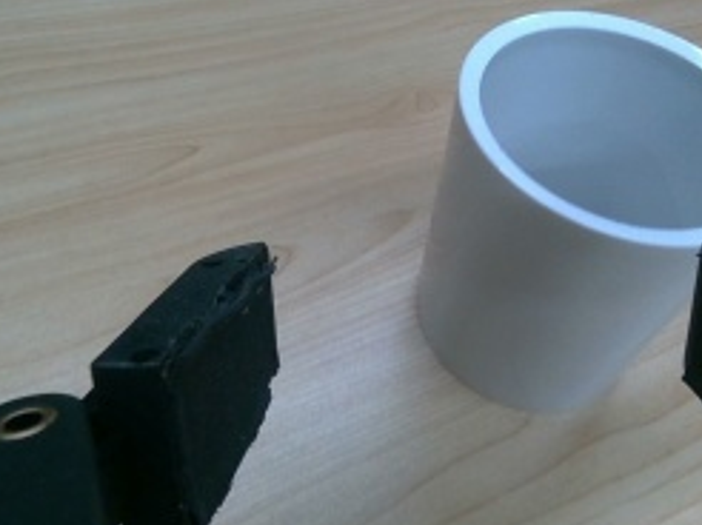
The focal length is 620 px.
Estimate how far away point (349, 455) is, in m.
0.192
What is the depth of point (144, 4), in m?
0.309
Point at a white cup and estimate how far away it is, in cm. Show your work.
Location: (617, 164)
Edge pixels: (429, 339), (700, 49)
Size in pixels = sqrt((700 - 429)**2 + (339 - 49)**2) = 397 px
Real size ~ 12.2 cm
Depth = focal length * real size / size in pixels = 620 * 12.2 / 397 = 19.1 cm
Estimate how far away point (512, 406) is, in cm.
20.8
